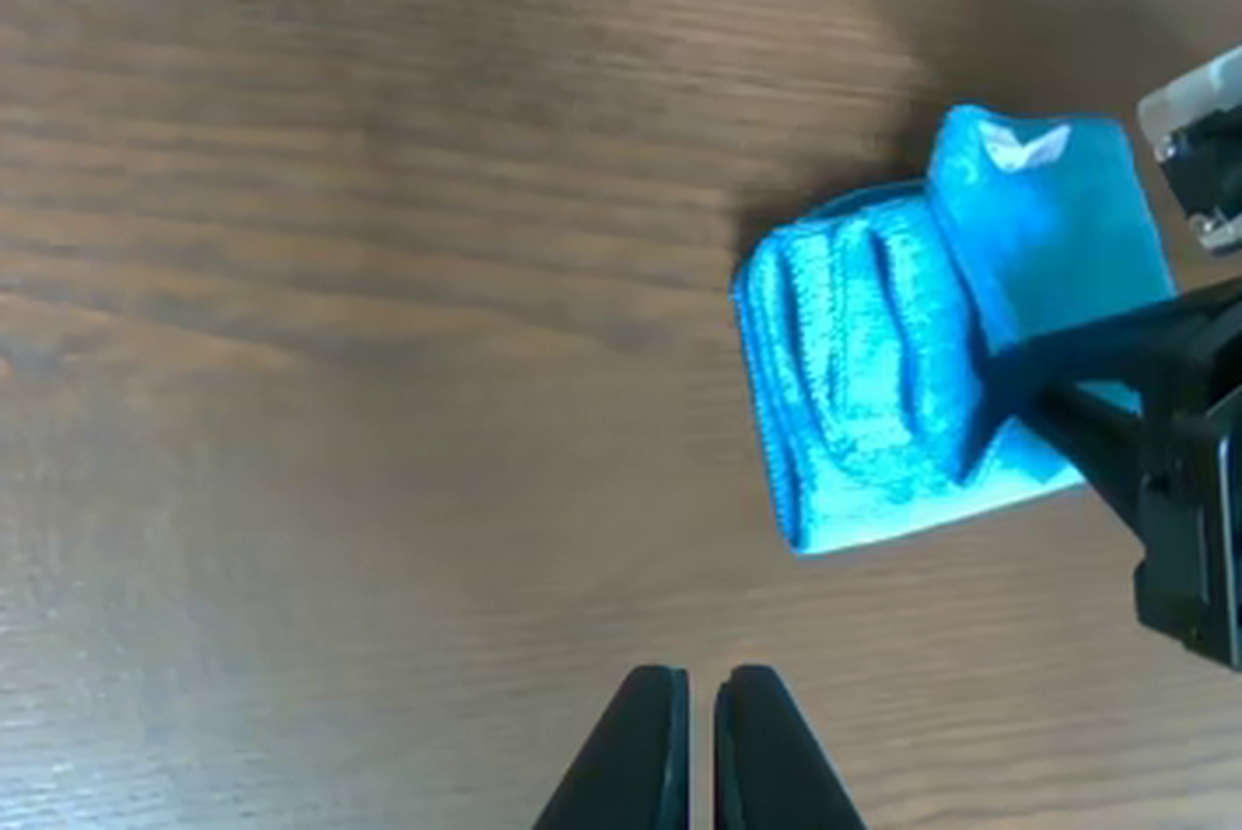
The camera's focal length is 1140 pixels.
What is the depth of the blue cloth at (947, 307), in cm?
37.0
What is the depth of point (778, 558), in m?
0.361
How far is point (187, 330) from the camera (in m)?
0.310
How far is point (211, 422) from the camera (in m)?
0.308
